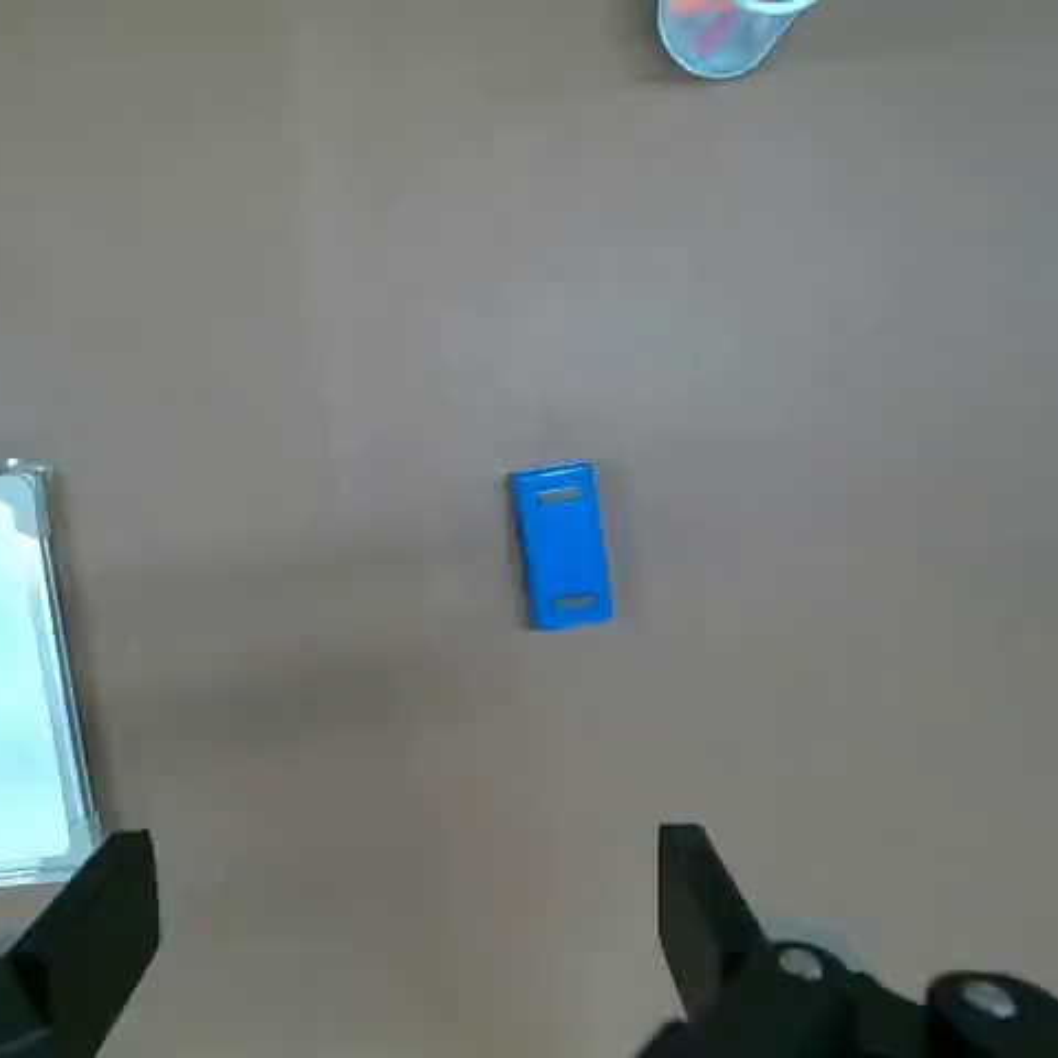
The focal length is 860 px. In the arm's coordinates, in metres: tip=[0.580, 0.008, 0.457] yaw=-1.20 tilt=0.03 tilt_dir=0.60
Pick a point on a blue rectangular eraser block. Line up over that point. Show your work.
Blue rectangular eraser block: at (554, 497)
Spot straight below the gripper: (455, 552)
Gap right in the image ~ 0.066 m
Gap up in the image ~ 0.040 m
Image right, in the arm's axes = (cos(yaw), sin(yaw)) = (cos(-1.20), sin(-1.20)) = (0.362, -0.932)
Image up, in the arm's axes = (-sin(yaw), cos(yaw)) = (0.932, 0.362)
Move = gap right * image right + gap up * image up = 0.066 * (0.362, -0.932) + 0.040 * (0.932, 0.362) = (0.061, -0.047) m
New position = tip + move = (0.580, 0.008) + (0.061, -0.047) = (0.641, -0.039) m
Distance to move = sqrt(0.061**2 + (-0.047)**2) = 0.077 m
Lined up already (within 0.02 m)? 0.077 >= 0.02, so no
